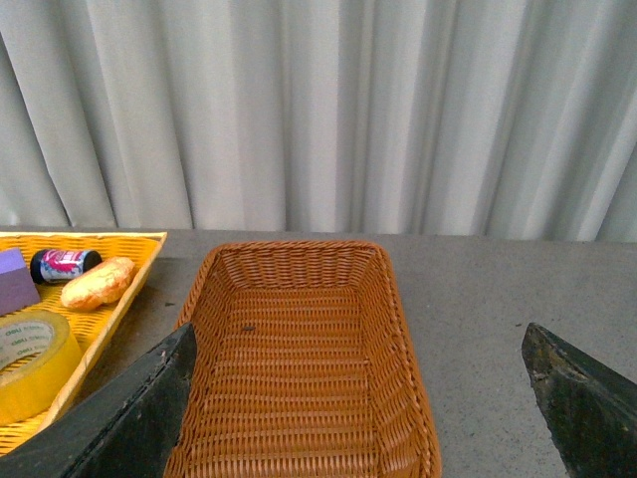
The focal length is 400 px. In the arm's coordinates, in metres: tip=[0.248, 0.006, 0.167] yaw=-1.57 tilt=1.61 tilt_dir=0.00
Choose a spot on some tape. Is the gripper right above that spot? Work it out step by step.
Tape: pixel (30, 363)
Where the gripper would land: below the image
Error right in the image ~ -0.288 m
Error up in the image ~ 0.200 m
Image right, in the arm's axes = (cos(yaw), sin(yaw)) = (cos(-1.57), sin(-1.57)) = (0.001, -1.000)
Image up, in the arm's axes = (-sin(yaw), cos(yaw)) = (1.000, 0.001)
Move = error right * image right + error up * image up = -0.288 * (0.001, -1.000) + 0.200 * (1.000, 0.001) = (0.200, 0.288) m
New position = tip + move = (0.248, 0.006) + (0.200, 0.288) = (0.448, 0.294) m
Length of the move = sqrt(0.200**2 + 0.288**2) = 0.351 m
Lined up (within 0.02 m)? 0.351 >= 0.02, so no
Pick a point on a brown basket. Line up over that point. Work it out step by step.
Brown basket: pixel (300, 369)
Where the gripper would land: below the image
Error right in the image ~ -0.034 m
Error up in the image ~ 0.240 m
Image right, in the arm's axes = (cos(yaw), sin(yaw)) = (cos(-1.57), sin(-1.57)) = (0.001, -1.000)
Image up, in the arm's axes = (-sin(yaw), cos(yaw)) = (1.000, 0.001)
Move = error right * image right + error up * image up = -0.034 * (0.001, -1.000) + 0.240 * (1.000, 0.001) = (0.240, 0.034) m
New position = tip + move = (0.248, 0.006) + (0.240, 0.034) = (0.488, 0.040) m
Length of the move = sqrt(0.240**2 + 0.034**2) = 0.242 m
Lined up already (within 0.02 m)? 0.242 >= 0.02, so no
